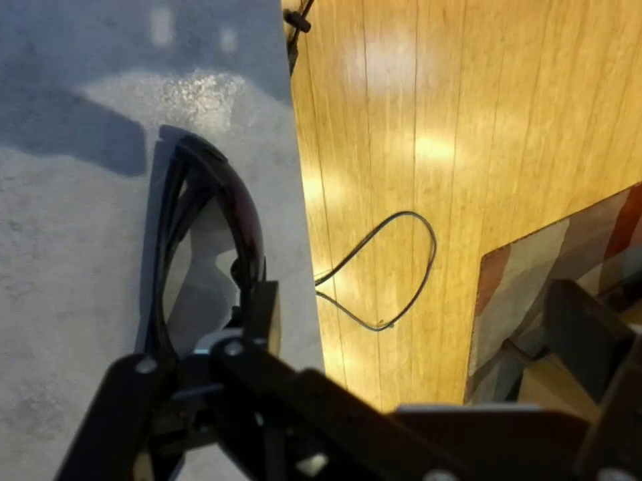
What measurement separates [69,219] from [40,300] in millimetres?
41

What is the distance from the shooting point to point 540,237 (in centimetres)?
183.0

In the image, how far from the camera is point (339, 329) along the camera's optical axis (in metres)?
1.59

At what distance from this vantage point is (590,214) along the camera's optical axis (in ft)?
6.27

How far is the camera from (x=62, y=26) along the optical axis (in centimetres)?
16.4

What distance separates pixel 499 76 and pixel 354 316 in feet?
2.71

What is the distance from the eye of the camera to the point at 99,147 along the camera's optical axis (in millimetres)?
188

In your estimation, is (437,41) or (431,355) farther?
(431,355)

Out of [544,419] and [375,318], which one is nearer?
[544,419]

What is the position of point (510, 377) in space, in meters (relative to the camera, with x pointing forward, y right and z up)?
(2.283, 0.881, -0.640)

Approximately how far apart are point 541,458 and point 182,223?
169mm

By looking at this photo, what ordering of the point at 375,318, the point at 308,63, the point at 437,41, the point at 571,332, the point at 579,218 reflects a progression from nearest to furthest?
1. the point at 571,332
2. the point at 308,63
3. the point at 437,41
4. the point at 375,318
5. the point at 579,218

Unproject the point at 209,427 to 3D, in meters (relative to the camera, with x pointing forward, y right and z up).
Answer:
(0.115, -0.026, -0.044)

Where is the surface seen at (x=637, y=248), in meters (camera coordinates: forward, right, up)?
(2.227, 1.432, -0.035)

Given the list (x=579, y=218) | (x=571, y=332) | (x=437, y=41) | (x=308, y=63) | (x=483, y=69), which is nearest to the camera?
(x=571, y=332)

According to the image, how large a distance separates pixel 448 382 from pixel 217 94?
206.1cm

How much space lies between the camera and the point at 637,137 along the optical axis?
1.78 meters

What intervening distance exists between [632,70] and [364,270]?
1082mm

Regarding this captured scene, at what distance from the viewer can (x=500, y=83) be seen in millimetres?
1353

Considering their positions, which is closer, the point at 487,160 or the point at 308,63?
the point at 308,63

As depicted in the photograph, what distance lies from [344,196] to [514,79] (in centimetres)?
58.2

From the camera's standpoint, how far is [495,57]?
130.0cm

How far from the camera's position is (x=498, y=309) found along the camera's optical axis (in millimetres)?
1956
